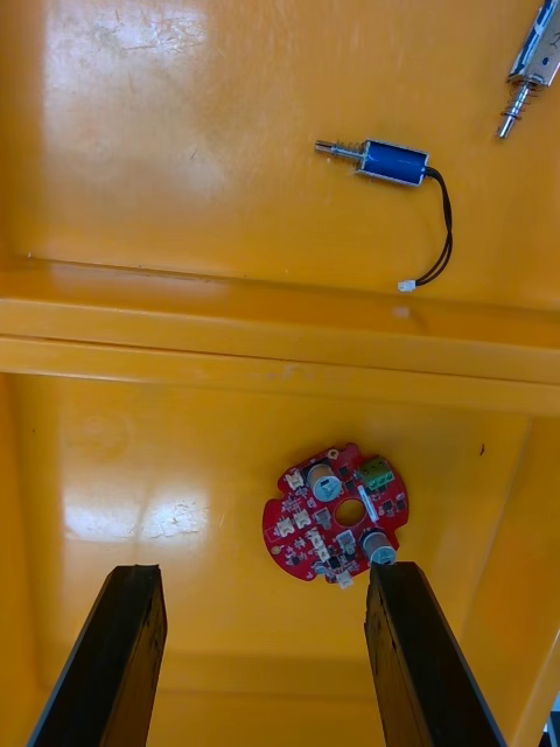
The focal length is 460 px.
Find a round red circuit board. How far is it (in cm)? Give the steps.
Position in the image: (303, 535)
Opposite edges: (275, 561), (394, 469)
Span in pixels = sqrt((394 - 275)^2 + (561 - 469)^2) = 150 px
Real span: about 9.2 cm
Depth = focal length * real span / span in pixels = 460 * 9.2 / 150 = 28.2 cm
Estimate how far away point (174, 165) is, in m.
0.219
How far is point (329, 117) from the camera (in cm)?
21.3
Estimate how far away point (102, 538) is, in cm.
28.8
